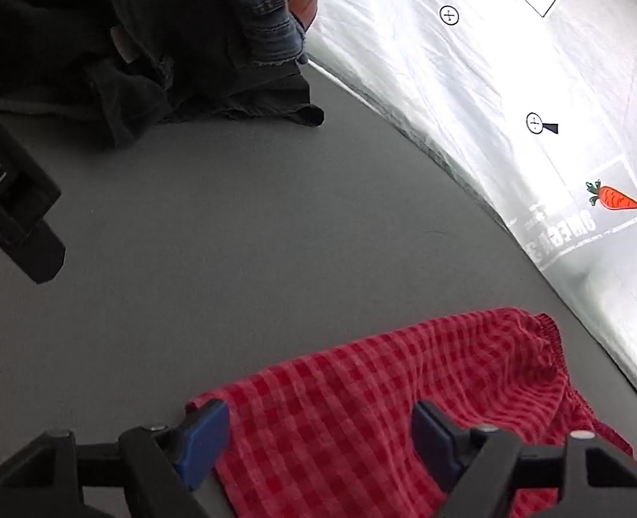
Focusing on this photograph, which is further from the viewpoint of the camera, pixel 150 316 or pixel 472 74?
pixel 472 74

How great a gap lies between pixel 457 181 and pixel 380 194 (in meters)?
0.21

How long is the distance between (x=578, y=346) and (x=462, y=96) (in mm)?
369

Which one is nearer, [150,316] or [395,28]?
[150,316]

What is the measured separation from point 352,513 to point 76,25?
0.36 meters

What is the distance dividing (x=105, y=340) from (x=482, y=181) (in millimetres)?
533

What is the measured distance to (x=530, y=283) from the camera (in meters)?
0.52

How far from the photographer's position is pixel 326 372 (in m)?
0.24

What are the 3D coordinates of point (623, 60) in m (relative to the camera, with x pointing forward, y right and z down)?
(0.398, 0.364, -0.250)

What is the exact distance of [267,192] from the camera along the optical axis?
1.190ft

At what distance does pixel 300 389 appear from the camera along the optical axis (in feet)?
0.76

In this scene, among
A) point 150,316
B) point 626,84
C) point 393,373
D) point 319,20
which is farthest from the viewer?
point 319,20

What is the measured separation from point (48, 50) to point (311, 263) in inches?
10.09

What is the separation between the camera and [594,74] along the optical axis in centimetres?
42.9

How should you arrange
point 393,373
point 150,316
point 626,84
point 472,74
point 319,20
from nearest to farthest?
point 150,316, point 393,373, point 626,84, point 472,74, point 319,20

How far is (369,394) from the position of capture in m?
0.24

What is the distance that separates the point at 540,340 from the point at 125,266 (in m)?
0.35

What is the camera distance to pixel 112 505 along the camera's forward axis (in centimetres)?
14.9

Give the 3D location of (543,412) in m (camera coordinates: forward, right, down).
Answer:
(0.305, 0.181, 0.121)

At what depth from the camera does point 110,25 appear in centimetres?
27.0

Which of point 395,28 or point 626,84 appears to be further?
point 395,28

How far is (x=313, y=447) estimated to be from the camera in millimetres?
215

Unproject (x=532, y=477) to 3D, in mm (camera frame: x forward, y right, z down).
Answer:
(81, 48, 48)
